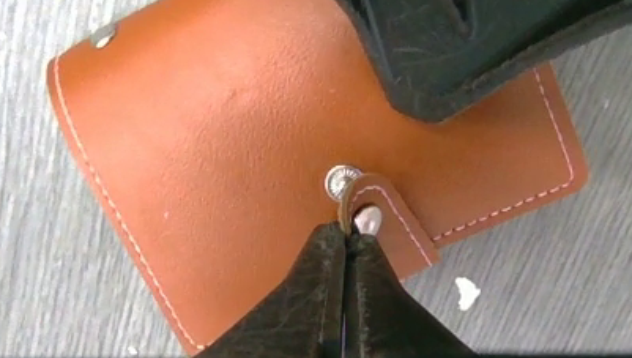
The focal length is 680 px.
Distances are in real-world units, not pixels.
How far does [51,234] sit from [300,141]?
0.081 meters

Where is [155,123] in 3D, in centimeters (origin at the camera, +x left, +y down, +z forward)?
(3.4, -1.2, 14.9)

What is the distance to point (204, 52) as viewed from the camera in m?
0.145

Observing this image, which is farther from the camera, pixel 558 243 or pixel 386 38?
pixel 558 243

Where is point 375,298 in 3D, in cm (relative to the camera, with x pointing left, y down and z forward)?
(-0.9, 1.8, 10.2)

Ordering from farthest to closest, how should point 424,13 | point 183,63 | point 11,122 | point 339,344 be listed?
point 11,122
point 183,63
point 424,13
point 339,344

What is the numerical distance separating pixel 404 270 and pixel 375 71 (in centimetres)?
4.8

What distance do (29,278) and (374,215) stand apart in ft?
0.340

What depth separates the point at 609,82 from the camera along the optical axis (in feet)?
0.540

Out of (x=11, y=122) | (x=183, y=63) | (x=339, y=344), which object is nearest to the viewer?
(x=339, y=344)

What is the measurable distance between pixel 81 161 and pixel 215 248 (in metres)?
0.035

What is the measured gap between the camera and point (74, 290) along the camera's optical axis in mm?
194

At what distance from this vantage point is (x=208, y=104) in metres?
0.147

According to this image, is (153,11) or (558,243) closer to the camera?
(153,11)

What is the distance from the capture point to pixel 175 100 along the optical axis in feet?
0.484

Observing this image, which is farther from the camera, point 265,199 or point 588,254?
point 588,254

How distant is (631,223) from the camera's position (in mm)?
178

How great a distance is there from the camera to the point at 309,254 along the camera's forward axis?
0.127 m

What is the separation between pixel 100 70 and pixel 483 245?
106 mm

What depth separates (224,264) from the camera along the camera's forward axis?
0.519 feet

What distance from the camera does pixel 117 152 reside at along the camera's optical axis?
15.1 cm

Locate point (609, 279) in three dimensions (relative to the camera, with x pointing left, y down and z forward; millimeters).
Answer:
(-82, 28, 185)

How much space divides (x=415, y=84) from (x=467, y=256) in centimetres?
7.0
